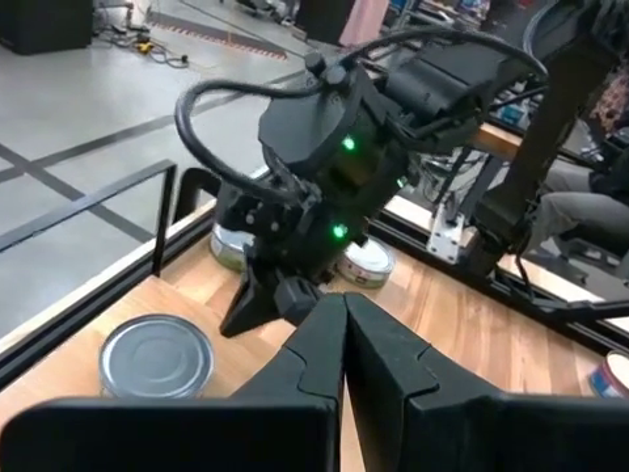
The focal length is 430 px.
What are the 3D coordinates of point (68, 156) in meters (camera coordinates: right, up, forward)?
(-1.226, 0.396, 2.090)

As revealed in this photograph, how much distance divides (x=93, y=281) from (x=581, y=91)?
0.55 metres

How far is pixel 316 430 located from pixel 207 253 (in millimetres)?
536

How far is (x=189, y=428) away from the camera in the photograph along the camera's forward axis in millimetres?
35

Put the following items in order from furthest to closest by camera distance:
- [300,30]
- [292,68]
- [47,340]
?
[300,30] > [292,68] > [47,340]

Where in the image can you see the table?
[437, 323]

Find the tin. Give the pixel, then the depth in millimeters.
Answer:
(157, 357), 302 millimeters

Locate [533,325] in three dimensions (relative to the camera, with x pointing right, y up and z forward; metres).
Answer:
(0.339, -0.139, 0.657)

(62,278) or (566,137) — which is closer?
(566,137)

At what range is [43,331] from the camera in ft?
1.26

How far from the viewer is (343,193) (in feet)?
1.01

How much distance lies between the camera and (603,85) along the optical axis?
431mm

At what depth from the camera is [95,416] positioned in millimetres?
34

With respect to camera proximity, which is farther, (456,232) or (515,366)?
(456,232)

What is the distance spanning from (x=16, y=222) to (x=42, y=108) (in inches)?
41.02

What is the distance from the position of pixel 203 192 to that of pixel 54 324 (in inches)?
11.75

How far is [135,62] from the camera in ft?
10.79

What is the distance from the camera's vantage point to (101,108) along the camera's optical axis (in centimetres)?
257.0

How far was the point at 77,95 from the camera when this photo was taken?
2590mm
